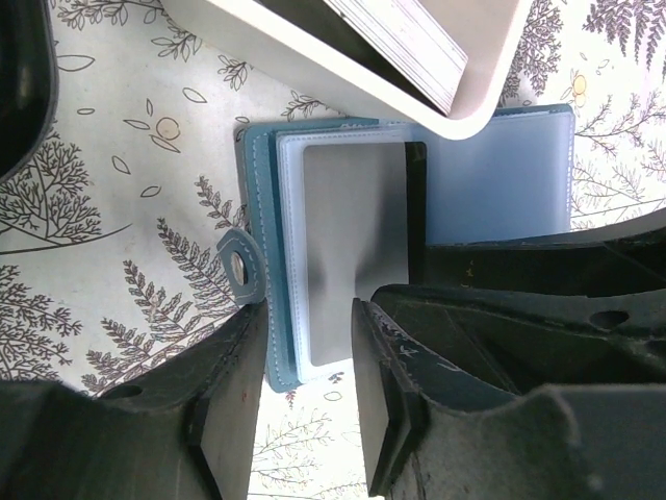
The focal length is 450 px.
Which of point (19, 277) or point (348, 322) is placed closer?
point (19, 277)

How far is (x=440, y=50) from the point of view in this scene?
126 millimetres

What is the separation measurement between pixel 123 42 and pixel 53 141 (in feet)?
0.121

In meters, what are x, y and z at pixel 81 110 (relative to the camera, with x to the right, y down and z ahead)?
(-0.076, -0.042, 0.133)

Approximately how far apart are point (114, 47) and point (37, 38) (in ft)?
0.188

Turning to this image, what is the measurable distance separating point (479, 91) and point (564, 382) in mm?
85

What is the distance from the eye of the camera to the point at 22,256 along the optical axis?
0.132m

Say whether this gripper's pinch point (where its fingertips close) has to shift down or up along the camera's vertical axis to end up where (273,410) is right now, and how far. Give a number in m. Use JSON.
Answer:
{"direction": "down", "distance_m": 0.047}

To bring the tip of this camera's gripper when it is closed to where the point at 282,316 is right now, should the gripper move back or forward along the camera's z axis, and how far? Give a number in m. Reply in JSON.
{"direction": "forward", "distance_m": 0.019}

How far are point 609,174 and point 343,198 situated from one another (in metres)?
0.186

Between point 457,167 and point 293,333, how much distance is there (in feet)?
0.319

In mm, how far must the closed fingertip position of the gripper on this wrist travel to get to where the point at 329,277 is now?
27

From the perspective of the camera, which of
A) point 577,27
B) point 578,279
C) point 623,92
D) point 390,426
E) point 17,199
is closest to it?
point 390,426

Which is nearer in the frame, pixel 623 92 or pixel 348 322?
pixel 348 322

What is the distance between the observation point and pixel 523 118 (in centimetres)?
20.5

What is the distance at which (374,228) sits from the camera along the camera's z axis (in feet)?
0.586

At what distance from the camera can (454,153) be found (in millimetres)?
190

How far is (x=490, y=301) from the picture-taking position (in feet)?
0.456

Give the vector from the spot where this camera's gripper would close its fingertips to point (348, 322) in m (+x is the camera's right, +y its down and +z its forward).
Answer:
(0.013, 0.009, 0.034)

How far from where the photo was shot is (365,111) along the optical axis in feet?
0.515

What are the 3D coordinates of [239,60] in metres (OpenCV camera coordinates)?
(-0.032, -0.065, 0.153)

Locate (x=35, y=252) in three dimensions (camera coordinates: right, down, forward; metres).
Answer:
(-0.091, 0.001, 0.134)

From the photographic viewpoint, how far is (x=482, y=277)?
0.181 m

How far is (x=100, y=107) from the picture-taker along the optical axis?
0.135 m

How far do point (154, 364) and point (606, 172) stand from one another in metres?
0.262

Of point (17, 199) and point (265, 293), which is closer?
point (17, 199)

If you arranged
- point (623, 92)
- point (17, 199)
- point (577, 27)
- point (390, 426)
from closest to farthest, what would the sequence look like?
point (390, 426), point (17, 199), point (577, 27), point (623, 92)
